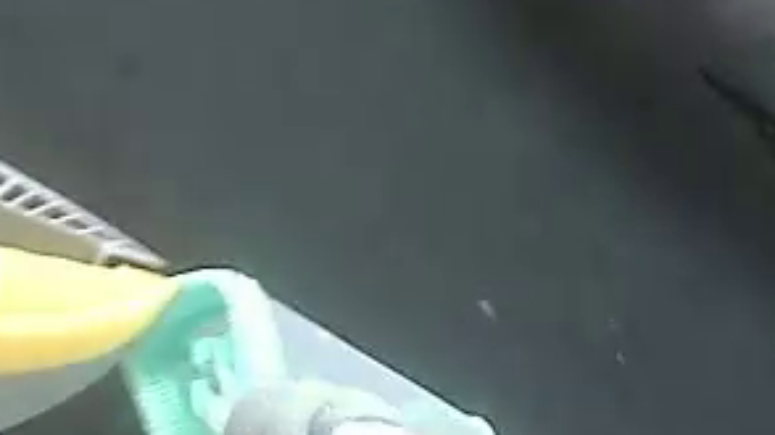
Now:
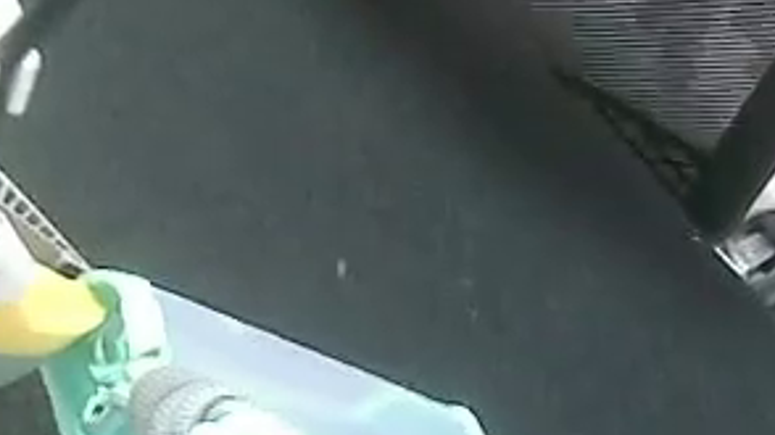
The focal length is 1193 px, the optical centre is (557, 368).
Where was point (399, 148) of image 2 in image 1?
[553, 180]
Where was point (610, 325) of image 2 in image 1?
[762, 373]
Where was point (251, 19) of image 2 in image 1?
[413, 44]
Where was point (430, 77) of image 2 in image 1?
[589, 104]
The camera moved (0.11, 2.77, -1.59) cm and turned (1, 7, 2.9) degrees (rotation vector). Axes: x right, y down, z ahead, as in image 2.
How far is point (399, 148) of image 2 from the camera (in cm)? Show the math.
Same point in image 1: (553, 180)
Lens distortion: small
Without the rotation = (553, 180) rotated by (-1, -7, -2.9) degrees = (398, 204)
Disparity in y = 204 - 148 = 56 px
Pixels from centre = 204 - 368 = -164 px
Depth = (focal length * move down - pixels from centre * move ahead) / disparity = (1193 * 2.77 - (-164) * (-1.59)) / 56 = (3304.61 - 260.76) / 56 = 3043.85 / 56 = 54.4 cm
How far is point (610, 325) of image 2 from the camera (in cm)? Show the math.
Same point in image 1: (762, 373)
Lens distortion: small
Without the rotation = (762, 373) rotated by (-1, -7, -2.9) degrees = (615, 387)
Disparity in y = 387 - 325 = 62 px
Pixels from centre = 387 - 368 = 19 px
Depth = (focal length * move down - pixels from centre * move ahead) / disparity = (1193 * 2.77 - 19 * (-1.59)) / 62 = (3304.61 - (-30.21)) / 62 = 3334.82 / 62 = 53.8 cm
